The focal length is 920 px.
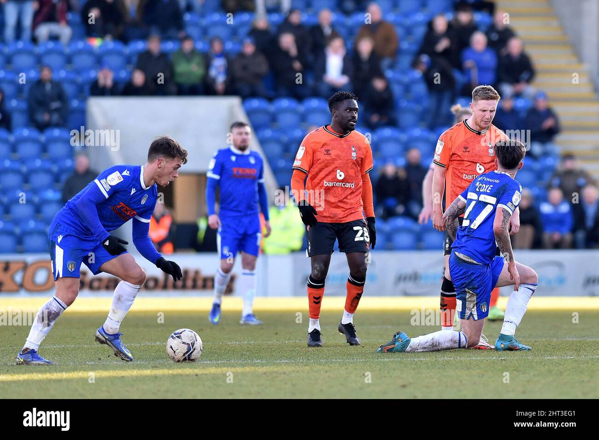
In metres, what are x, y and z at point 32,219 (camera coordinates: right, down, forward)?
(-4.80, 0.00, 16.66)

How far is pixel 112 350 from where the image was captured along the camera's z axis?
804cm

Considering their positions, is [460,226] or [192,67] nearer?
[460,226]

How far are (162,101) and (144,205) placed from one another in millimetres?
10580

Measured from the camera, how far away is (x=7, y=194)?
17.0 metres

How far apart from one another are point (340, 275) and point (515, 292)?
7.99 meters

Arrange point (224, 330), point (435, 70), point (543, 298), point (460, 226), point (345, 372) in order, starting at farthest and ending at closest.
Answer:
1. point (435, 70)
2. point (543, 298)
3. point (224, 330)
4. point (460, 226)
5. point (345, 372)

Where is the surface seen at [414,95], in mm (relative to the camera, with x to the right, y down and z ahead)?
(2448, -2653, 19609)

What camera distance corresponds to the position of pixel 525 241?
54.1ft

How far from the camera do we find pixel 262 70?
18.4 metres

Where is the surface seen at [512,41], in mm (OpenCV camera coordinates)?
(4542, -3815, 19703)

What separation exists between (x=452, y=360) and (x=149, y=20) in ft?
47.7

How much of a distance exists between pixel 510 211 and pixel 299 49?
39.4 feet

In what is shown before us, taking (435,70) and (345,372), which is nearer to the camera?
(345,372)

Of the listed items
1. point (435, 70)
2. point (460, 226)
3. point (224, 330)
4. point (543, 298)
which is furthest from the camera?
point (435, 70)

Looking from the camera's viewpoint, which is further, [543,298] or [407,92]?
[407,92]

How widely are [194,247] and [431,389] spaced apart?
11.1 m

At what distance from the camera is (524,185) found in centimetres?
1805

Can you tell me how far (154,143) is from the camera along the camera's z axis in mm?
7227

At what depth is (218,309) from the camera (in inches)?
441

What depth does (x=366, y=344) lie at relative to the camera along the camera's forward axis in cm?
862

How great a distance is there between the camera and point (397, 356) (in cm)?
754

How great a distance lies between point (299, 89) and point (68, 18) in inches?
213
